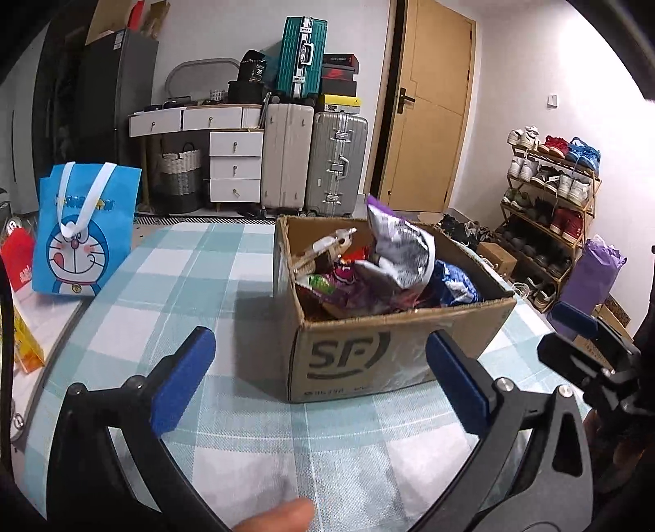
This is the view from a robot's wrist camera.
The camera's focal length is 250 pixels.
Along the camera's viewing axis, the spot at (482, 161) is 98.7 inches out.
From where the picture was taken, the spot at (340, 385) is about 8.4 inches away.
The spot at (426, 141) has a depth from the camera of 99.6 inches.
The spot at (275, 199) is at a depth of 75.2 inches.
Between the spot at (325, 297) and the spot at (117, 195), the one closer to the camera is the spot at (325, 297).
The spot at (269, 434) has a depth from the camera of 7.6 inches.
